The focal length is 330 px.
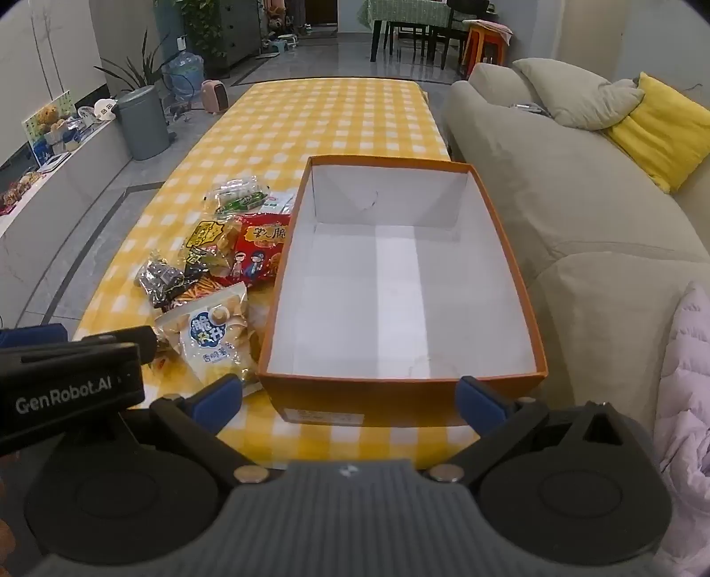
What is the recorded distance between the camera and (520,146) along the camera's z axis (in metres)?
0.725

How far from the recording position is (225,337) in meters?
0.322

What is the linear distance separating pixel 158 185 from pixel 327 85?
0.955 metres

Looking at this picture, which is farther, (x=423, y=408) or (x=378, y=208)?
(x=378, y=208)

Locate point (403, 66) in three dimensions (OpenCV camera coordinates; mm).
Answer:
(525, -2306, 2698)

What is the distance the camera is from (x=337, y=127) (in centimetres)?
71.1

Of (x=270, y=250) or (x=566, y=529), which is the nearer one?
(x=566, y=529)

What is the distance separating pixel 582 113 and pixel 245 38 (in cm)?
349.6

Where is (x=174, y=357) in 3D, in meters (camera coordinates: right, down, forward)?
(-0.207, 0.070, 0.349)

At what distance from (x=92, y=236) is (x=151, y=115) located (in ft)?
2.554

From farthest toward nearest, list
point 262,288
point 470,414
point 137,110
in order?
point 137,110, point 262,288, point 470,414

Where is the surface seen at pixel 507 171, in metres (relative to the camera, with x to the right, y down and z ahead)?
(0.387, -0.314, 0.712)

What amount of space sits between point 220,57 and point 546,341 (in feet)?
11.069

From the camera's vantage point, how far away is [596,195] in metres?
0.577

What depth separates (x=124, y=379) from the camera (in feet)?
0.270

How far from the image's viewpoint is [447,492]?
0.049 meters

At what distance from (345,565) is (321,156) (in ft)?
1.396

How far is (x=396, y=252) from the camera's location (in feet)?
1.474

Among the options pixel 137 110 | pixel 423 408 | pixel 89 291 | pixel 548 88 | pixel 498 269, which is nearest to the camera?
pixel 423 408

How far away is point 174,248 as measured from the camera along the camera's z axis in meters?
0.465

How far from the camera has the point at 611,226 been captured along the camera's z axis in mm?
517

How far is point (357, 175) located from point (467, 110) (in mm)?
845

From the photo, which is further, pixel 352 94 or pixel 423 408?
pixel 352 94
